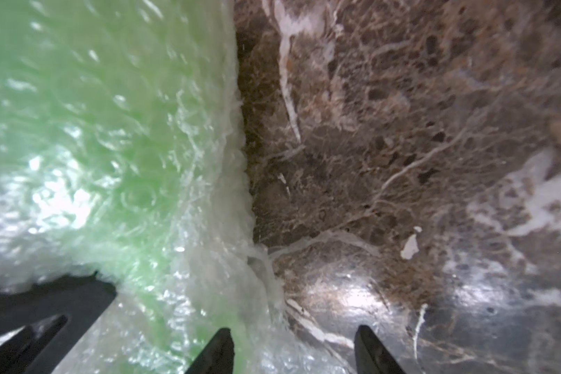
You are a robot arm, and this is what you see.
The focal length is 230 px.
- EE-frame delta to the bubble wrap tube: 2.4 in left; 2.7 in up; 0.3 in forward
